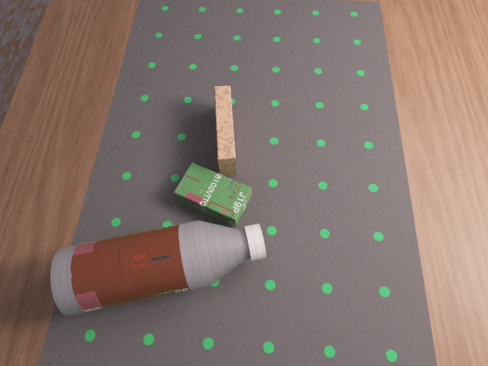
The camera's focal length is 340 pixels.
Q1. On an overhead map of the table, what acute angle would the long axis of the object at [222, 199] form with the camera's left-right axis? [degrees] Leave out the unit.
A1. 25

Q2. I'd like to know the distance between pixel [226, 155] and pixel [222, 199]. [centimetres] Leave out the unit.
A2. 4

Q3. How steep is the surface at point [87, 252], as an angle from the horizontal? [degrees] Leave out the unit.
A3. 27

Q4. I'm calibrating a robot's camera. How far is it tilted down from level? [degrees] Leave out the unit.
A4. 65

